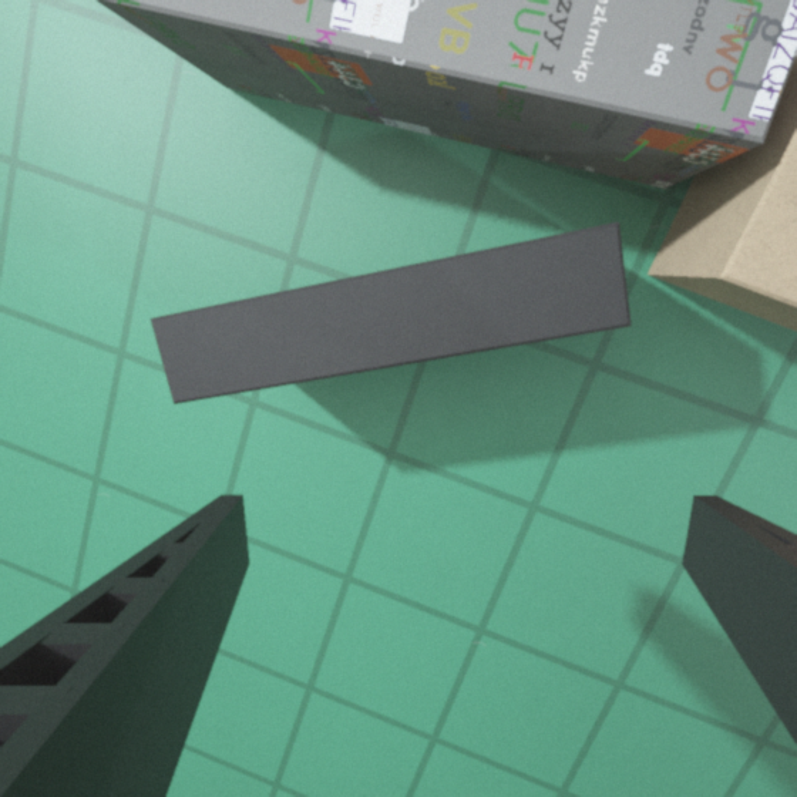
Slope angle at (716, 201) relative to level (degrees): 90
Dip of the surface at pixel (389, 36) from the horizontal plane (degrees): 0
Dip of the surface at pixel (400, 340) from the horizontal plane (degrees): 0
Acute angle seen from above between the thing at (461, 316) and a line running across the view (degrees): 11
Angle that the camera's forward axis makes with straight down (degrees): 16
